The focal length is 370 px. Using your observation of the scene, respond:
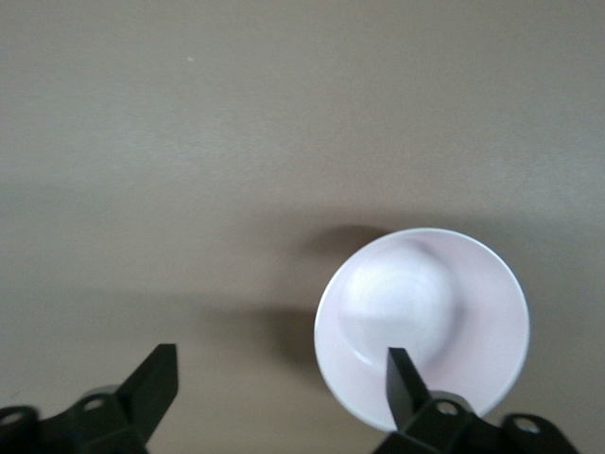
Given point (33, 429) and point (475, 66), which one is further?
point (475, 66)

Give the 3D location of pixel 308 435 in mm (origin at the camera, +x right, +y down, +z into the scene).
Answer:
(2, 144, 256)

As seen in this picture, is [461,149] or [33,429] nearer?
[33,429]

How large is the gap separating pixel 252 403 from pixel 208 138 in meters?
0.182

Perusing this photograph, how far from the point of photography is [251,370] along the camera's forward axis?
25.1 centimetres

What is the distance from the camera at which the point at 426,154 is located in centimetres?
23.7

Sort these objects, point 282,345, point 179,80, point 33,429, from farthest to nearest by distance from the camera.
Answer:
point 282,345, point 179,80, point 33,429

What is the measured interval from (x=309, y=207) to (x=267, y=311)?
0.076 m

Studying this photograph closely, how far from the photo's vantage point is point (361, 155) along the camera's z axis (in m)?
0.236

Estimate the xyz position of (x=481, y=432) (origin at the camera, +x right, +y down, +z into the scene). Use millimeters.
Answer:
(49, 56, 102)

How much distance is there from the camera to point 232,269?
0.798 feet

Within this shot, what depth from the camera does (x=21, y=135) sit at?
9.13 inches

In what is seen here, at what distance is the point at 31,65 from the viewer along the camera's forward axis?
0.745 feet

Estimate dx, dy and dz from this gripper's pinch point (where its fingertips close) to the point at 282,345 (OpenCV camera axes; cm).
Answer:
(-0.6, 1.6, 8.6)

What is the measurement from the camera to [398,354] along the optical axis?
0.142 meters

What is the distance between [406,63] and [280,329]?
7.55 inches

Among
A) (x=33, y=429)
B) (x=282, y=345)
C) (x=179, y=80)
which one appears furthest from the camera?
(x=282, y=345)

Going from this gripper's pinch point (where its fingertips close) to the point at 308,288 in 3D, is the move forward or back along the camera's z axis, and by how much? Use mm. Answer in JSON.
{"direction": "forward", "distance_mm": 82}

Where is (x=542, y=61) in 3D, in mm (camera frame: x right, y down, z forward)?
(151, -108, 231)

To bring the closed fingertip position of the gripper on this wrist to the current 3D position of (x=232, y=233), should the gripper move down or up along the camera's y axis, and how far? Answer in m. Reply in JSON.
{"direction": "up", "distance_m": 0.061}

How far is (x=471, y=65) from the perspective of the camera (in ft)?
0.758

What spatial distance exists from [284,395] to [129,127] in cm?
20.6

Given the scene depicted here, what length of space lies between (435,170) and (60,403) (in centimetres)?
30.1

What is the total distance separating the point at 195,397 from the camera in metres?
0.253

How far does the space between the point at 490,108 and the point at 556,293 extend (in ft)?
0.438

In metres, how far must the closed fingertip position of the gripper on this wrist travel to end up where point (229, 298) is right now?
0.093
